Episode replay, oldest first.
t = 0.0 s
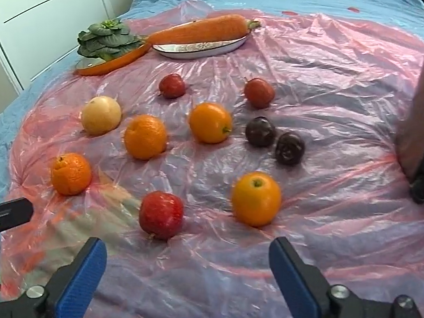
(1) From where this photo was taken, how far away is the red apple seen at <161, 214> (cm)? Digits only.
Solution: 17.7
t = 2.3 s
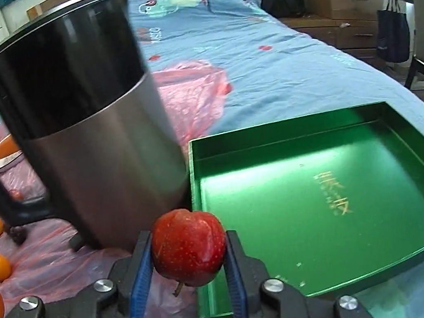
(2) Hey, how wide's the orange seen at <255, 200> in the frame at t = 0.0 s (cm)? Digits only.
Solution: 3.6
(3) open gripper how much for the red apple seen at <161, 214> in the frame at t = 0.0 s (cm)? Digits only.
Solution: 3.3
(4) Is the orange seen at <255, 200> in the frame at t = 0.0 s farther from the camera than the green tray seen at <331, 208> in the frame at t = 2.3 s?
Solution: Nope
